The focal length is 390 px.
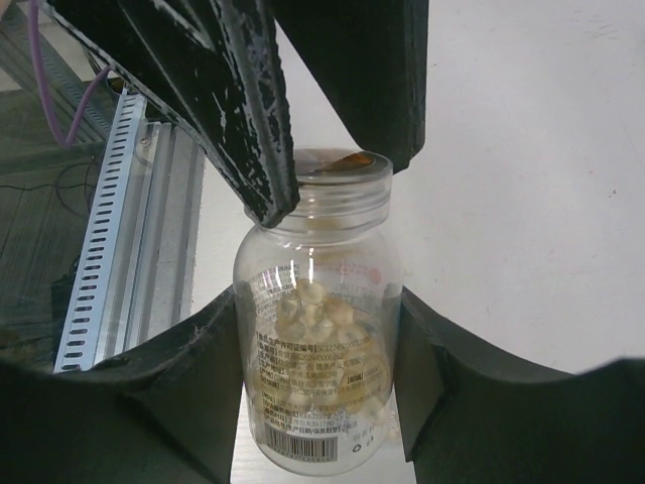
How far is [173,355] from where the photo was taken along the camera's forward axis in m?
0.080

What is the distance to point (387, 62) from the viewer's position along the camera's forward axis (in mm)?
93

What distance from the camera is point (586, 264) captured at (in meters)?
0.343

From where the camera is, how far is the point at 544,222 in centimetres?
36.4

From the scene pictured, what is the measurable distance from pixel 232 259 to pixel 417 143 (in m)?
0.305

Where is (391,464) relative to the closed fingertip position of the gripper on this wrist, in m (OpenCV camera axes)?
(0.053, 0.149, 0.147)

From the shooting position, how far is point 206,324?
0.100m

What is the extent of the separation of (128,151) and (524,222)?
44.1cm

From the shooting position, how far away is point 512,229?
1.197ft

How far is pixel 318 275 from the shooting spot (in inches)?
3.85

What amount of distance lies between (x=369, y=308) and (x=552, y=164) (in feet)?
1.217

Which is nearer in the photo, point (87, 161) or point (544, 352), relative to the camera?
point (544, 352)

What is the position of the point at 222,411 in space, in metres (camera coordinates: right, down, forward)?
(-0.027, 0.044, 0.103)

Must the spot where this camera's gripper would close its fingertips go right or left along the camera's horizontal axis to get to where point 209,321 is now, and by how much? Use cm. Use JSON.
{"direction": "left", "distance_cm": 2.9}

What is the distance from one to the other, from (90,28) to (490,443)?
0.370 ft

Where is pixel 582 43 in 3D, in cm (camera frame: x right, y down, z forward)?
(29.9, -23.3, 45.0)

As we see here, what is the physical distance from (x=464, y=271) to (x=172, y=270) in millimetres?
279

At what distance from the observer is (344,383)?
108mm

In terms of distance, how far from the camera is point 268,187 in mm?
81

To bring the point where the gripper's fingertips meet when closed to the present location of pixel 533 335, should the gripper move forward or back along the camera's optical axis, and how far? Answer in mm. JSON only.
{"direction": "forward", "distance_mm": 175}

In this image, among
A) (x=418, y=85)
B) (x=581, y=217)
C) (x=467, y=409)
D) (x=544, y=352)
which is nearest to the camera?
(x=467, y=409)

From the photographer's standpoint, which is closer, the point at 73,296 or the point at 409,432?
the point at 409,432

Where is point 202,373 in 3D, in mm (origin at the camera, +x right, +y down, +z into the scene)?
(-27, 28, 86)

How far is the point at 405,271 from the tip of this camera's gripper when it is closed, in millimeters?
223

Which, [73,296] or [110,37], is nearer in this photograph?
[110,37]

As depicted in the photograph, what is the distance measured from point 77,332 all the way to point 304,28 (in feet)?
1.253

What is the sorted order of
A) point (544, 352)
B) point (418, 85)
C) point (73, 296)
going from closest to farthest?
point (418, 85), point (544, 352), point (73, 296)
